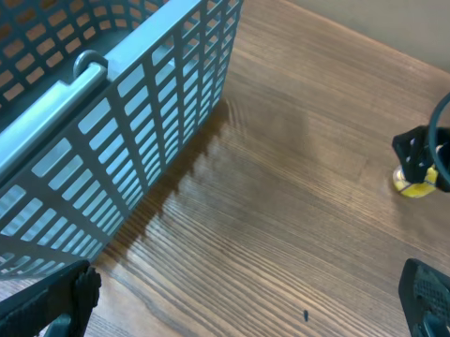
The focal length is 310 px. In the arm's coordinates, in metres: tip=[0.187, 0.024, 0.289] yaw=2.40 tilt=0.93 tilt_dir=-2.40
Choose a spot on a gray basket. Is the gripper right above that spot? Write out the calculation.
Gray basket: pixel (52, 185)
Spot straight below the gripper: (216, 310)
Error right in the image ≈ -0.117 m
Error up in the image ≈ 0.066 m
Image right, in the arm's axes = (cos(yaw), sin(yaw)) = (cos(2.40), sin(2.40)) = (-0.737, 0.675)
Image up, in the arm's axes = (-sin(yaw), cos(yaw)) = (-0.675, -0.737)
Move = error right * image right + error up * image up = -0.117 * (-0.737, 0.675) + 0.066 * (-0.675, -0.737) = (0.042, -0.128) m
Target = tip + move = (0.187, 0.024) + (0.042, -0.128) = (0.229, -0.104) m
Length of the move = sqrt(0.042^2 + (-0.128)^2) = 0.135 m
Lined up (within 0.02 m)? 0.135 >= 0.02, so no
